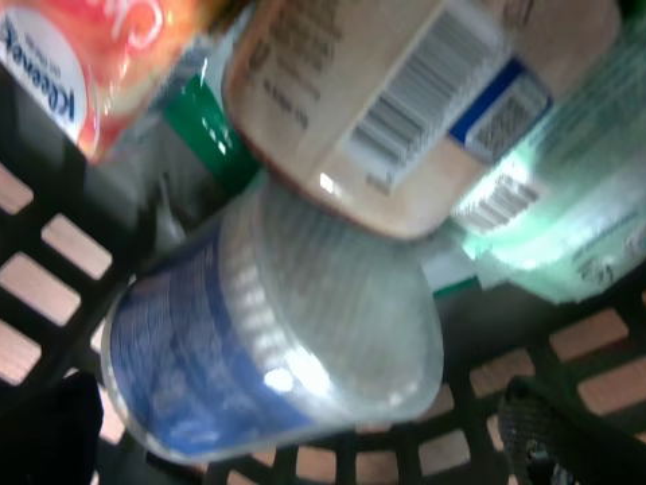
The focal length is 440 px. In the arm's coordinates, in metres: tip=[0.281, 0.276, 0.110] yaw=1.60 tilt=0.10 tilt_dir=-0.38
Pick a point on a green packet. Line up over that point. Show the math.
Green packet: at (611, 181)
Spot straight below the gripper: (298, 379)
Offset right in the image ≈ 0.087 m
Offset up in the image ≈ 0.029 m
Image right, in the arm's axes = (cos(yaw), sin(yaw)) = (cos(1.60), sin(1.60)) = (-0.029, 1.000)
Image up, in the arm's axes = (-sin(yaw), cos(yaw)) = (-1.000, -0.029)
Move = offset right × image right + offset up × image up = 0.087 × (-0.029, 1.000) + 0.029 × (-1.000, -0.029) = (-0.032, 0.086) m
Target = tip + move = (0.281, 0.276) + (-0.032, 0.086) = (0.249, 0.362) m
Length of the move = √((-0.032)² + 0.086²) = 0.092 m
Lined up to begin with (within 0.02 m)? 0.092 ≥ 0.02, so no
